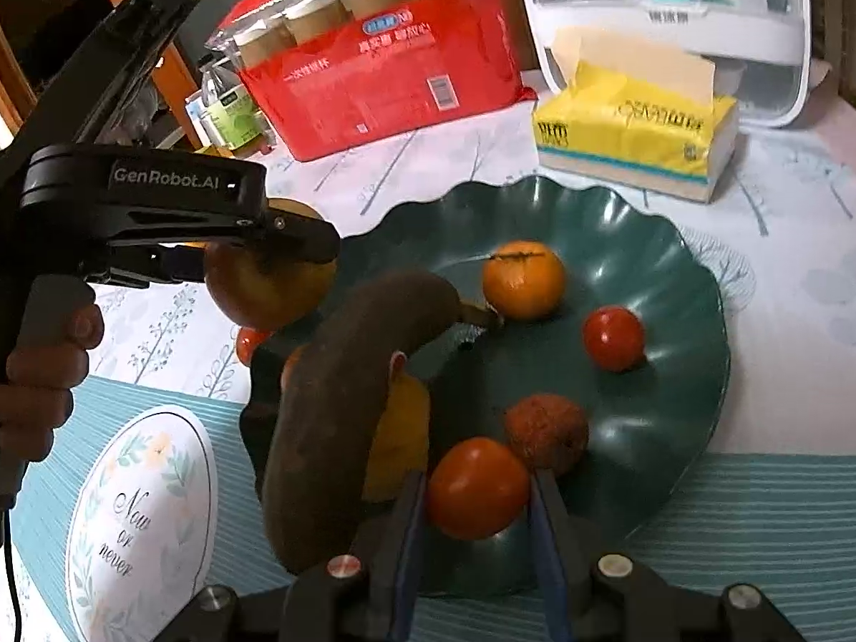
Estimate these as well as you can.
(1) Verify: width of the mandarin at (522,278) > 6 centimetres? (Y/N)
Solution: N
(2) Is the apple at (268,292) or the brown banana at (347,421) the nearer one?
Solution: the brown banana
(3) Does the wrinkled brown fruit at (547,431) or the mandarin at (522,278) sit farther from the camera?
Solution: the mandarin
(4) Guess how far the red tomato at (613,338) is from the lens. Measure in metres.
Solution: approx. 0.177 metres
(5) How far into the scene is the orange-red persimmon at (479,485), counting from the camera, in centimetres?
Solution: approx. 11.1 centimetres
